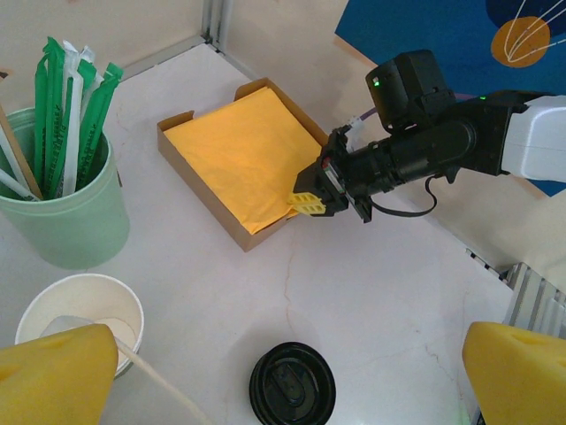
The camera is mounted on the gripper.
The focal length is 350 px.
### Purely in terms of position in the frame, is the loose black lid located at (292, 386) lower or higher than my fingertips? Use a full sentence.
The loose black lid located at (292, 386) is lower in the frame.

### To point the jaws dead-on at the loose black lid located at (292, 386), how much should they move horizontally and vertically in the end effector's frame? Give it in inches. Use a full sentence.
Aligning the claw with the loose black lid located at (292, 386) in the gripper frame takes 0.3 in to the right and 10.4 in down.

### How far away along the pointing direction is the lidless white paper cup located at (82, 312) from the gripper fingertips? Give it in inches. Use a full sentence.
In the gripper's forward direction, the gap from the tips to the lidless white paper cup located at (82, 312) measures 7.4 in.

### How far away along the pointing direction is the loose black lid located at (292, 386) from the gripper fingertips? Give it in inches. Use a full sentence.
In the gripper's forward direction, the gap from the tips to the loose black lid located at (292, 386) measures 7.5 in.

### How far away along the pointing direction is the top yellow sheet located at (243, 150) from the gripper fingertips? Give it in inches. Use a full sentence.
In the gripper's forward direction, the gap from the tips to the top yellow sheet located at (243, 150) measures 16.9 in.

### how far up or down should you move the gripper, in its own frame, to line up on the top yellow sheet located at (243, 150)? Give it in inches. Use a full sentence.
The TCP, moving up or down in the gripper's frame to center on the top yellow sheet located at (243, 150), needs to go 2.7 in down.

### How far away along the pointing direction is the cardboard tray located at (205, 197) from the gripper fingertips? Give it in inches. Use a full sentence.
In the gripper's forward direction, the gap from the tips to the cardboard tray located at (205, 197) measures 14.4 in.

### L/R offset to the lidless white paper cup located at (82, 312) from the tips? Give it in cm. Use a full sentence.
The horizontal offset in the image from the tool tip to the lidless white paper cup located at (82, 312) is 19.6 cm to the left.

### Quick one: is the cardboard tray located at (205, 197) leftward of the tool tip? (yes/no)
Yes.

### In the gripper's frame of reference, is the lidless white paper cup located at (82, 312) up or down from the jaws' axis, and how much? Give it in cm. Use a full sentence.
The up/down offset of the lidless white paper cup located at (82, 312) from the tool axis, in the end effector's frame, is 15.9 cm down.

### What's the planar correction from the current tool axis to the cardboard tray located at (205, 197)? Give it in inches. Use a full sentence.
To center the cardboard tray located at (205, 197) on the tool axis, the gripper moves 4.3 in to the left and 4.6 in down.

